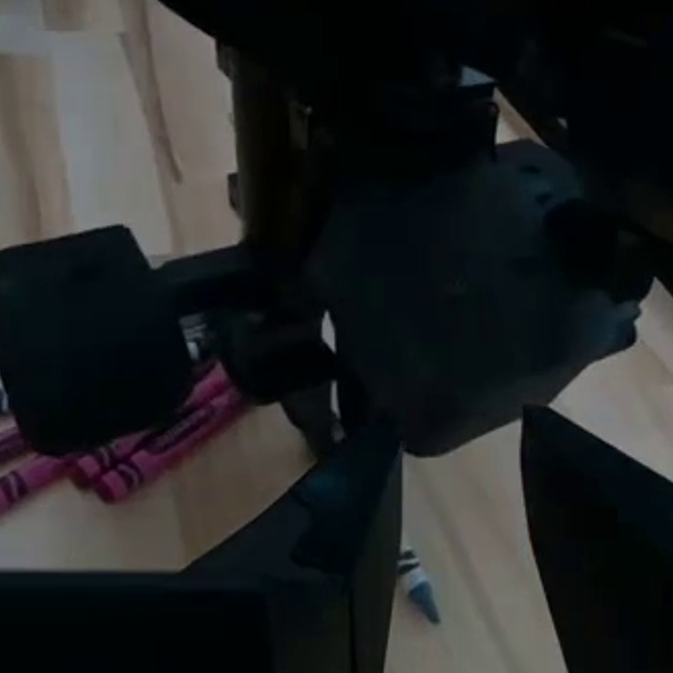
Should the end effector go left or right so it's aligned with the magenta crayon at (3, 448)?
Pretty sure it's left.
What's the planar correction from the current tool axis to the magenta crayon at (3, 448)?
Go 14.1 cm left and 6.2 cm down.
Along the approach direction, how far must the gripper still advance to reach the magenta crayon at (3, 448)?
Around 9.5 cm to go.
